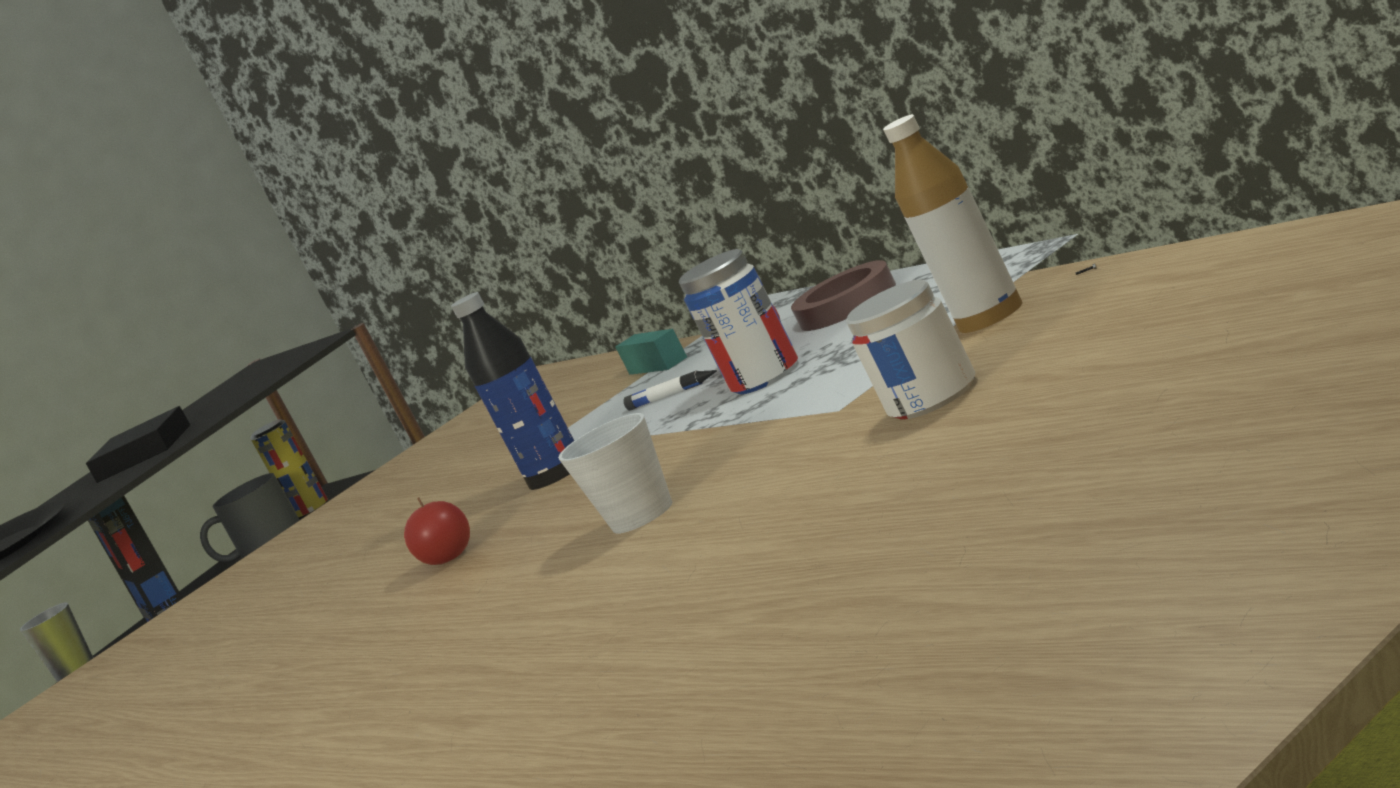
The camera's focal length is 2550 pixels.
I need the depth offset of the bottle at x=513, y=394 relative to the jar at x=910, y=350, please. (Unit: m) ~0.39 m
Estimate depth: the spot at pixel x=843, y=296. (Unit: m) ~2.60 m
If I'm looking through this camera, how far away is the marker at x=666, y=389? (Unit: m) ~2.65 m
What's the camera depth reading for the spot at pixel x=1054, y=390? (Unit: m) ~2.05 m
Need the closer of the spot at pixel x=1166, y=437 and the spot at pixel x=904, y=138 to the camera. the spot at pixel x=1166, y=437
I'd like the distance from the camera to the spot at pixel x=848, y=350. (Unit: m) ~2.48 m
